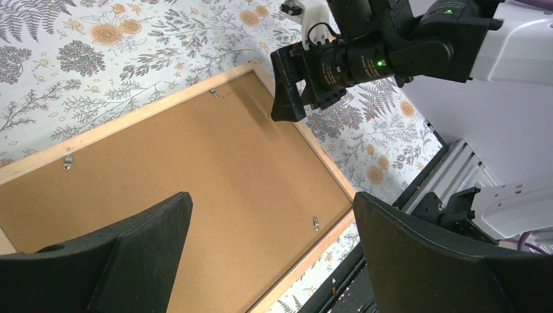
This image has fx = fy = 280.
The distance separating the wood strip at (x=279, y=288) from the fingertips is 31 centimeters.
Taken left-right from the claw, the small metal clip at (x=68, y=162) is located 27 centimeters left.
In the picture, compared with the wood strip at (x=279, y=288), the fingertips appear higher.
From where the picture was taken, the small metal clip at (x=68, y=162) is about 36 centimeters away.
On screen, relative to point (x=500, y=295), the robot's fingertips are higher.
